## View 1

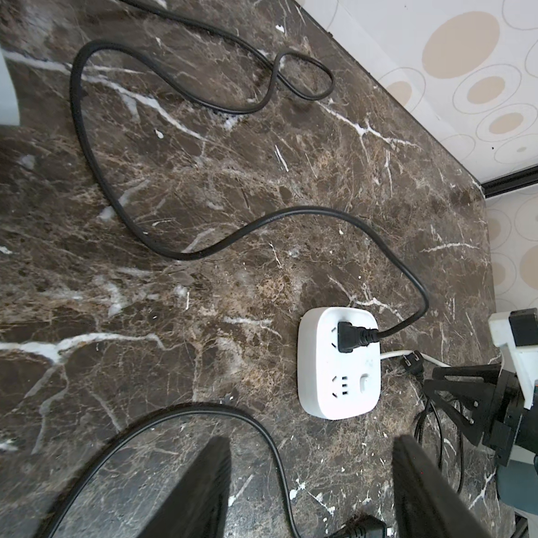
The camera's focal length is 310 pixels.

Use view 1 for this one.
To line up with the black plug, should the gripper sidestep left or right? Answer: right
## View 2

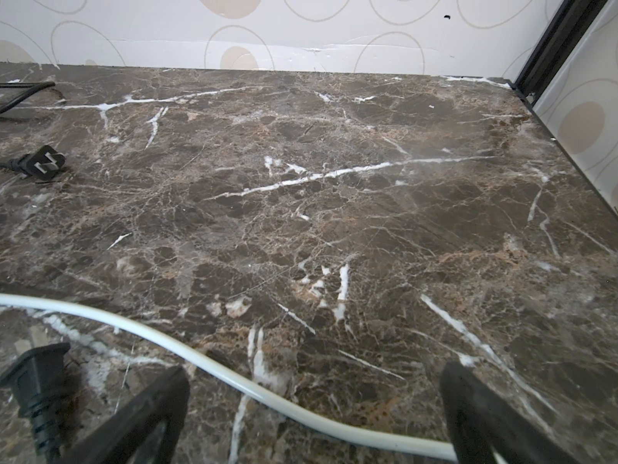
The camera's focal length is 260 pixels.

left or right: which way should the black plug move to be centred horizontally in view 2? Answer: right
